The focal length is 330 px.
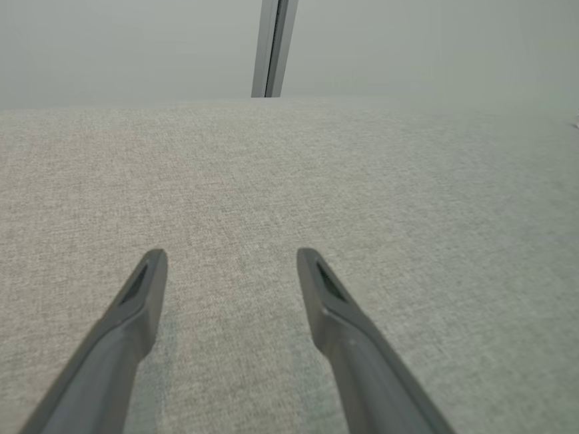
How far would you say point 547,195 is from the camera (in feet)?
0.854

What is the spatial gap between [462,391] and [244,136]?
18.9 cm

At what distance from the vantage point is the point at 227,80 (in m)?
0.546

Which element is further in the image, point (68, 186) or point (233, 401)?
point (68, 186)

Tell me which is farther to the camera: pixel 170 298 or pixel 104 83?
pixel 104 83

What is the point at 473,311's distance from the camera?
0.154m

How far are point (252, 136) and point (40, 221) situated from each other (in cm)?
14.8

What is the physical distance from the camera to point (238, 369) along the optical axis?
0.358 ft

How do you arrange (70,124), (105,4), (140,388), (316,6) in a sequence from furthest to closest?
(316,6), (105,4), (70,124), (140,388)

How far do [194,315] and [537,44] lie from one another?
972 millimetres

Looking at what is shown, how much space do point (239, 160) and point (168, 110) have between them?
0.337ft

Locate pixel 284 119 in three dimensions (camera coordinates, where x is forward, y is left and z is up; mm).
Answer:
(278, 5, 82)

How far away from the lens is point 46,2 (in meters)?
0.359

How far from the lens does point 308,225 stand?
17.1cm

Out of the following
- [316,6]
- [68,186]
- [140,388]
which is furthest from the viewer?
[316,6]

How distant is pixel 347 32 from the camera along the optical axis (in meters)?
0.587

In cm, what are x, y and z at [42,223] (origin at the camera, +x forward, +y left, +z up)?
(13.7, 11.4, -0.3)

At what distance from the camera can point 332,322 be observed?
77mm

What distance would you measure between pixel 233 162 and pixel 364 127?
14.0 cm

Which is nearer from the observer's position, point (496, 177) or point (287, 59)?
point (496, 177)

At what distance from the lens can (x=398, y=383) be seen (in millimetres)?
64

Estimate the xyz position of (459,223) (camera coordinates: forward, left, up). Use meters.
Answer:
(0.203, -0.096, -0.004)

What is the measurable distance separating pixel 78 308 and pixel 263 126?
0.189m
